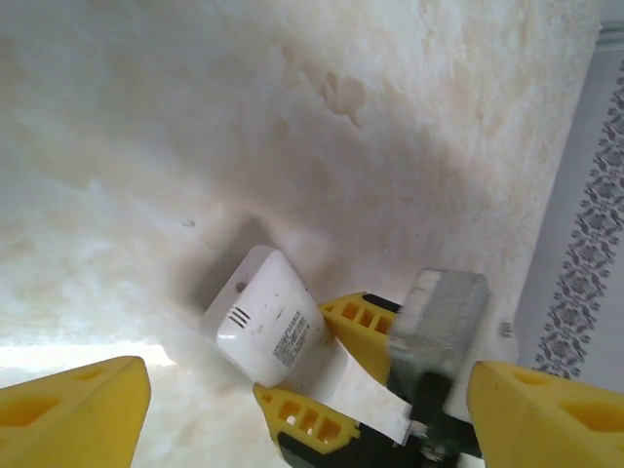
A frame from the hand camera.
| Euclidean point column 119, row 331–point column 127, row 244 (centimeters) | 3.9 |
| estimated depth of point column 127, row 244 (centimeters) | 16.1 |
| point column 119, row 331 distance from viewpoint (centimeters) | 16.5 |
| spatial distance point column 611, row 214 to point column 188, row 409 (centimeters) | 77.8 |
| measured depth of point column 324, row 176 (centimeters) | 24.0 |
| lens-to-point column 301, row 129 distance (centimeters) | 21.7 |
